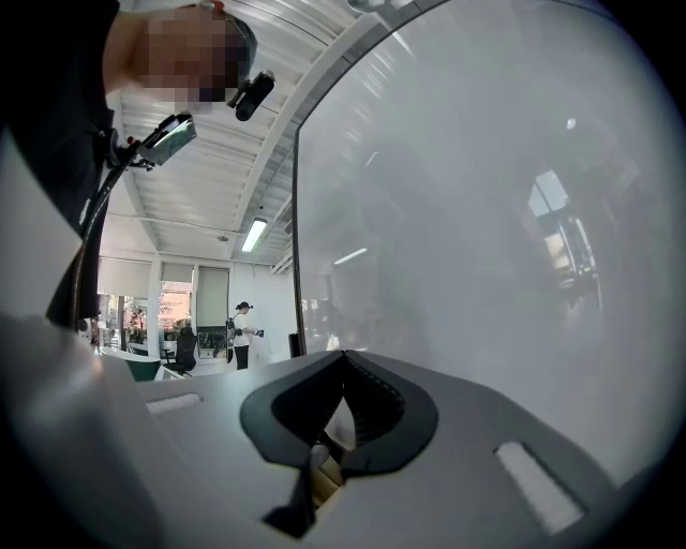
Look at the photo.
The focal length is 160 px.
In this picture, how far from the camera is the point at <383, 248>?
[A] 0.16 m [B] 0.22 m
A

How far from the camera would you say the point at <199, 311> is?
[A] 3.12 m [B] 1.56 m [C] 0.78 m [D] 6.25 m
A

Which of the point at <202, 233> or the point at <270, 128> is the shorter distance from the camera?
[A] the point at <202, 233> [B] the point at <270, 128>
B

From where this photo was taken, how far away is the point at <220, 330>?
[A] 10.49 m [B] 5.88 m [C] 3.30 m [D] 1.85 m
C

